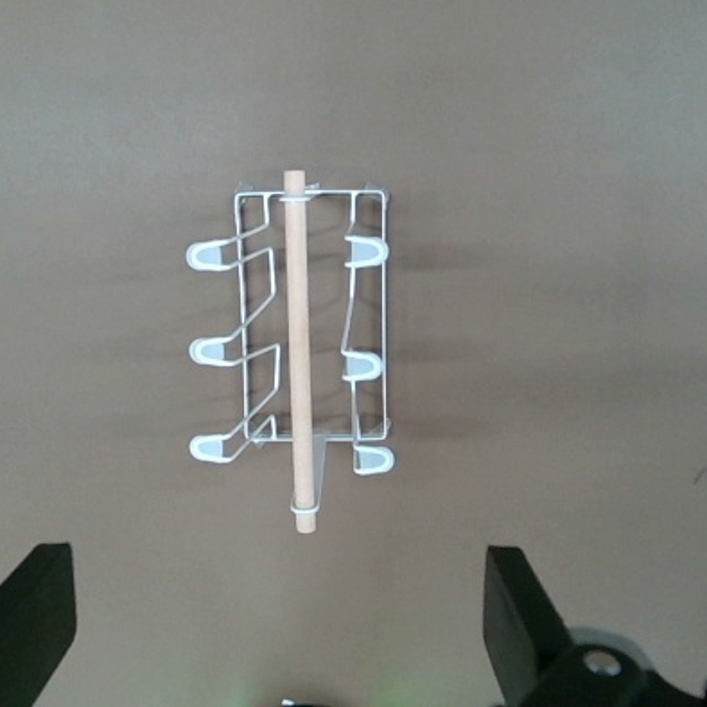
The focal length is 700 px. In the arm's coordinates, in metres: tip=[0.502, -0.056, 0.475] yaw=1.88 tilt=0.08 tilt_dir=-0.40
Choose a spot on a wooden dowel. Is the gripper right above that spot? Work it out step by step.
Wooden dowel: pixel (295, 178)
Going straight down, the gripper lands at: (339, 315)
Offset right in the image ≈ -0.021 m
Offset up in the image ≈ 0.113 m
Image right, in the arm's axes = (cos(yaw), sin(yaw)) = (cos(1.88), sin(1.88)) = (-0.304, 0.953)
Image up, in the arm's axes = (-sin(yaw), cos(yaw)) = (-0.953, -0.304)
Move = offset right × image right + offset up × image up = -0.021 × (-0.304, 0.953) + 0.113 × (-0.953, -0.304) = (-0.101, -0.054) m
Target = tip + move = (0.502, -0.056) + (-0.101, -0.054) = (0.401, -0.110) m
Distance to move = √((-0.101)² + (-0.054)²) = 0.115 m
Lined up (within 0.02 m)? 0.115 ≥ 0.02, so no
